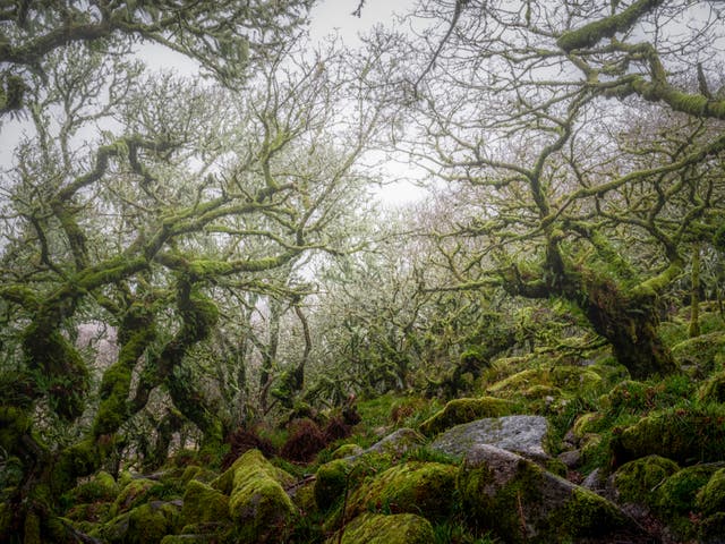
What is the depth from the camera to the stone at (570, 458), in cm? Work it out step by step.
Edges: (558, 458), (581, 458)
Real size across the view ≈ 30.5 cm
Size in pixels = 581 − 558 = 23 px
Focal length ≈ 400 px
Depth = focal length × real size / size in pixels = 400 × 30.5 / 23 = 530.4 cm
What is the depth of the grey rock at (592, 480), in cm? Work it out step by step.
Edges: (596, 468), (596, 491)
Real size across the view ≈ 24.3 cm
Size in pixels = 491 − 468 = 23 px
Depth = focal length × real size / size in pixels = 400 × 24.3 / 23 = 422.6 cm
